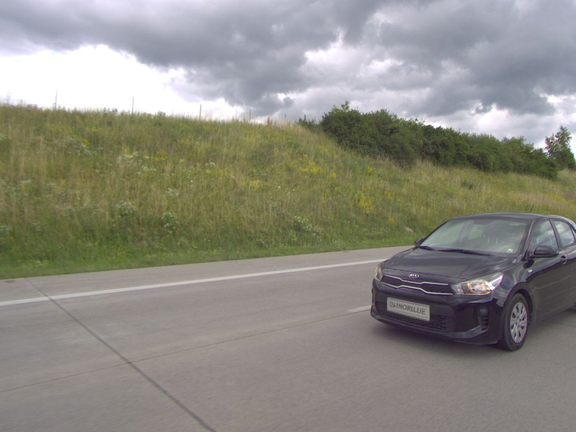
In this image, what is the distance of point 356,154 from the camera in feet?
119

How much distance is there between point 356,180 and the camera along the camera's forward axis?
1174 inches

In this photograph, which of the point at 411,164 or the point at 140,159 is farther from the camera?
the point at 411,164

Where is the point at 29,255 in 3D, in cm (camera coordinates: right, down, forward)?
(-734, 107, 1264)

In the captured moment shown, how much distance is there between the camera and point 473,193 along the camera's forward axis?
37.6m

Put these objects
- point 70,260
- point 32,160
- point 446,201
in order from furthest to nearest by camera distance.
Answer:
point 446,201
point 32,160
point 70,260

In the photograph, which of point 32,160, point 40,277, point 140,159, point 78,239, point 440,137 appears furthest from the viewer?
point 440,137

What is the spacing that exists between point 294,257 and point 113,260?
504 centimetres

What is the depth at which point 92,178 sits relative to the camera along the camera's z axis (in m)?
18.7

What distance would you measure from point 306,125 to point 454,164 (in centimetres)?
1896

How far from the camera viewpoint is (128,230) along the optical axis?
15117 millimetres

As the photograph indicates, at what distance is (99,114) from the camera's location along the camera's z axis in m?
24.6

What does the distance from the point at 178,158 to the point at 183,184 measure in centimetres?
366

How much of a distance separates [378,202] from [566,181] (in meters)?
52.1

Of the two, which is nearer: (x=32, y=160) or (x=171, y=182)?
(x=32, y=160)

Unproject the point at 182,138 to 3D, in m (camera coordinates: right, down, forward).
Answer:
(-6.17, -4.33, 25.49)

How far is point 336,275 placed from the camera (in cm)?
981

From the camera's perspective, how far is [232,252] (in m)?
13.8

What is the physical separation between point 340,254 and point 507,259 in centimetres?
950

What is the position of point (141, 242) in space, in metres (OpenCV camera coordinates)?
(-4.98, 0.87, 14.93)

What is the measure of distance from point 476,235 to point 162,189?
15387 millimetres

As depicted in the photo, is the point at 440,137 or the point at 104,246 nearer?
the point at 104,246

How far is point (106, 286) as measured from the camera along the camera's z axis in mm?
8451
